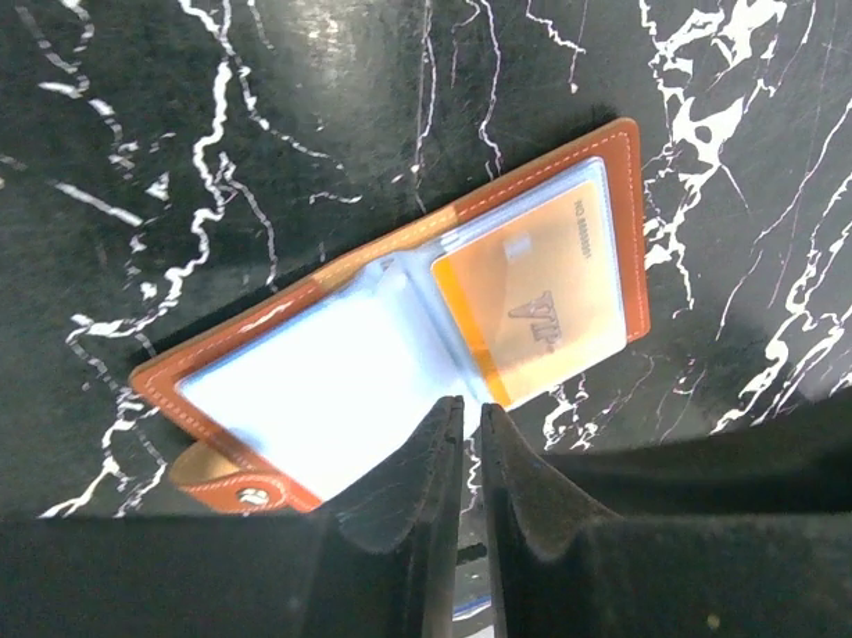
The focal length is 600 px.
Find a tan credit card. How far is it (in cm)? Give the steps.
Pixel: (526, 280)
Edge pixels: (464, 336), (615, 260)
Apparent size = √((615 − 464)² + (336 − 260)²) = 169 px
Real size ≈ 5.7 cm
Depth = focal length × real size / apparent size = 600 × 5.7 / 169 = 20.2 cm
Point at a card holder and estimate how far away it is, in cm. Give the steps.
Pixel: (469, 308)
Edge pixels: (180, 456), (641, 224)
Apparent size = √((641 − 180)² + (456 − 224)²) = 516 px
Real size ≈ 16.8 cm
Depth = focal length × real size / apparent size = 600 × 16.8 / 516 = 19.5 cm
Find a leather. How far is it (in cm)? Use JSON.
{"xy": [221, 472], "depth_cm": 18.7}
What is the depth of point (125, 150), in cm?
12.6
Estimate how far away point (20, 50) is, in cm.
10.8
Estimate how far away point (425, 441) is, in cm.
11.1
